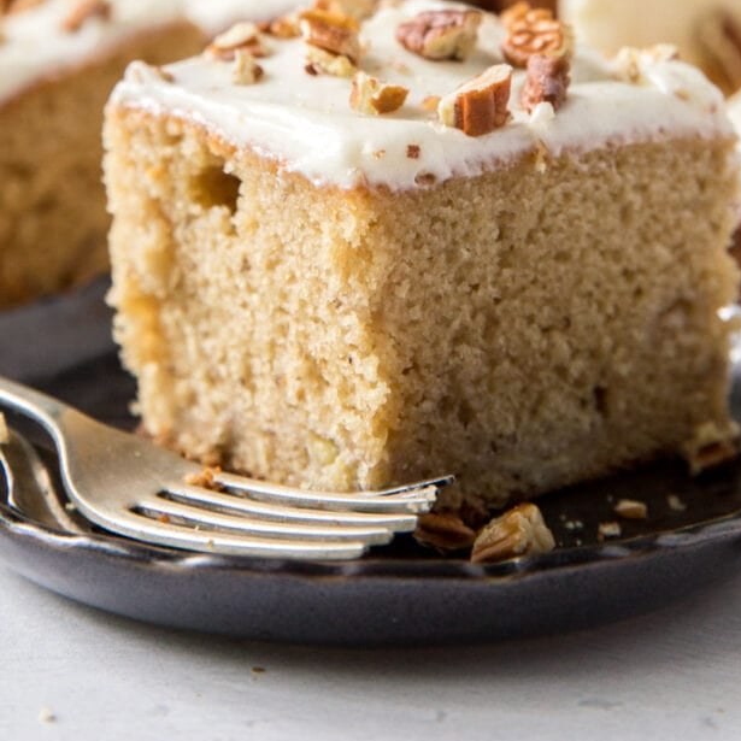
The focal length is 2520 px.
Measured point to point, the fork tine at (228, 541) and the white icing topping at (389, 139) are 65 millimeters apart.
